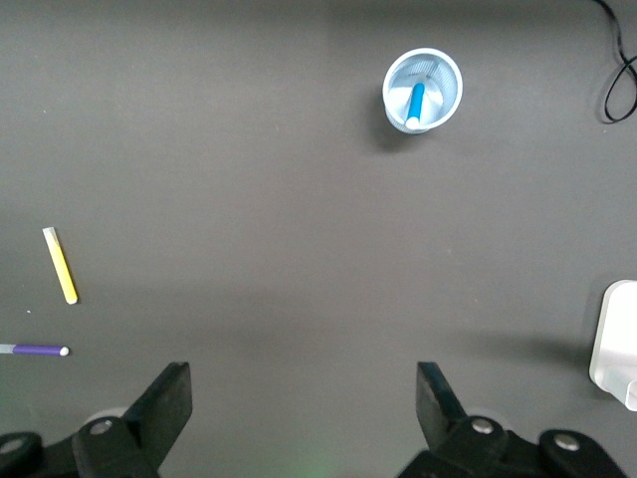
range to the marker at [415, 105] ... 18 inches
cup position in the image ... [445, 84]
